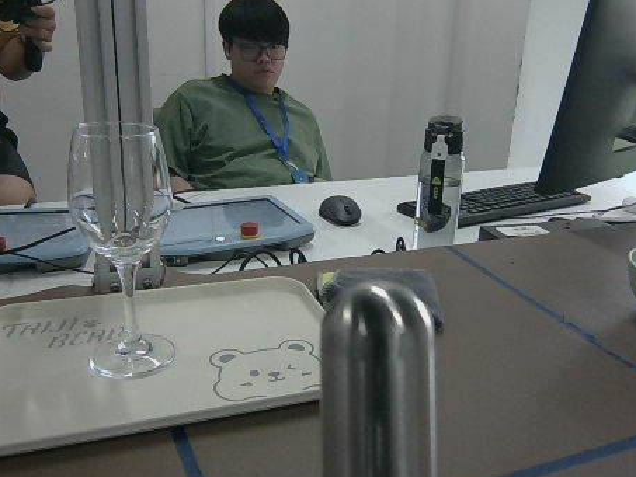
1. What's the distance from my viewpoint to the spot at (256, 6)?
71.3in
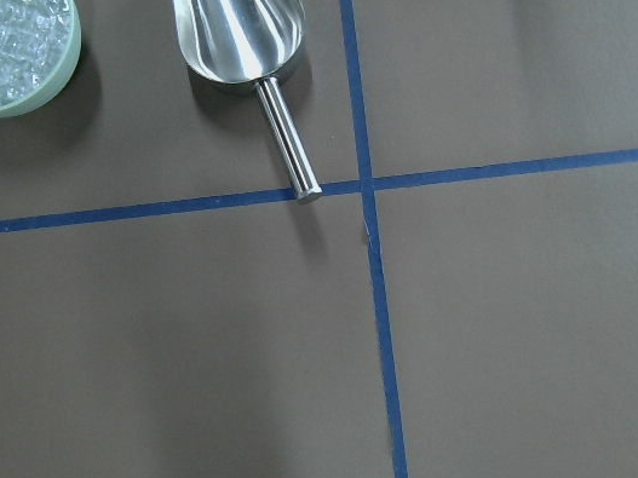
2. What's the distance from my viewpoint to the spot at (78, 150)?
17.5in
